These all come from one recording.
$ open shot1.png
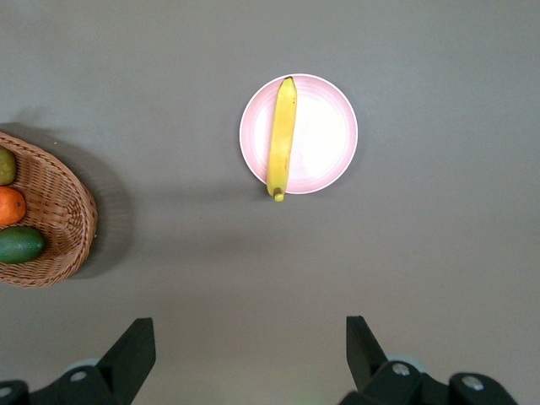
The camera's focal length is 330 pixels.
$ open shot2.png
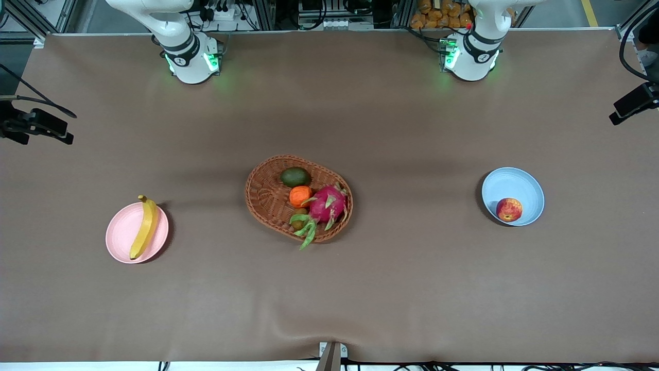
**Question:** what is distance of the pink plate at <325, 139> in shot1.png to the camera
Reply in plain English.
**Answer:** The pink plate at <325, 139> in shot1.png is at a depth of 560 mm.

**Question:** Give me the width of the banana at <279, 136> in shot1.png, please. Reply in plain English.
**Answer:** The physical width of the banana at <279, 136> in shot1.png comes out to 34 mm.

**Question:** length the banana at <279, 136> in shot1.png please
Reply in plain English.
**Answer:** In the real world, the longest dimension of the banana at <279, 136> in shot1.png is about 194 mm.

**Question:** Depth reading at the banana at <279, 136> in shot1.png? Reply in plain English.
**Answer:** The estimated depth of the banana at <279, 136> in shot1.png from the camera is 529 mm.

